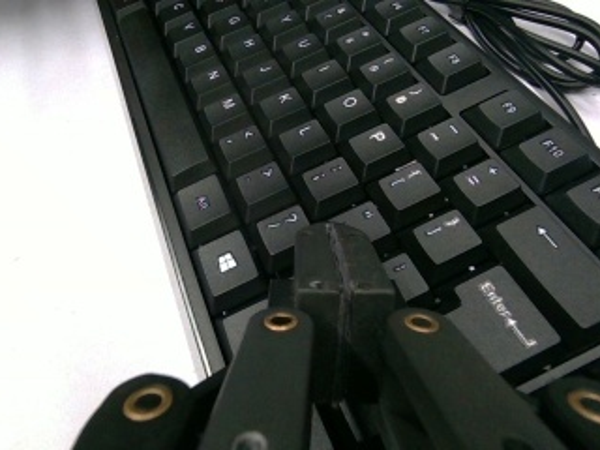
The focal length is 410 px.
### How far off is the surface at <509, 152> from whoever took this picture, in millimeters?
124 millimeters

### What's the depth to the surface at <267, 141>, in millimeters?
146 millimeters

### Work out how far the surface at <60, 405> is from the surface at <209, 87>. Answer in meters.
0.120 meters

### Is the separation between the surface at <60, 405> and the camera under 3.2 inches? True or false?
false

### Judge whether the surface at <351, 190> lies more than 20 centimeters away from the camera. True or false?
false

